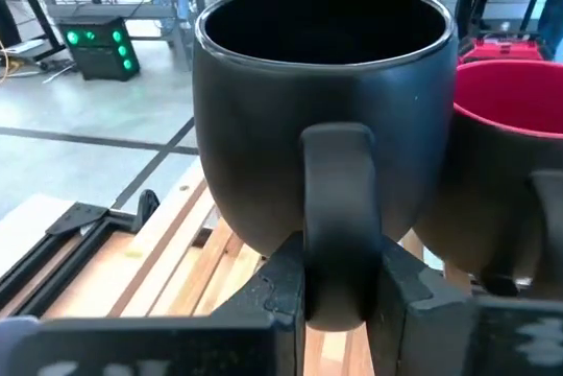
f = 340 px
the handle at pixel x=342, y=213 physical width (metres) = 0.02
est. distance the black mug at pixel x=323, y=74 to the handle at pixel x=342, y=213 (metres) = 0.04
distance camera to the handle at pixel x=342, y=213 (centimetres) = 8
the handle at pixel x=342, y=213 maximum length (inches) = 2
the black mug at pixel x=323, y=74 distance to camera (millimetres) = 94
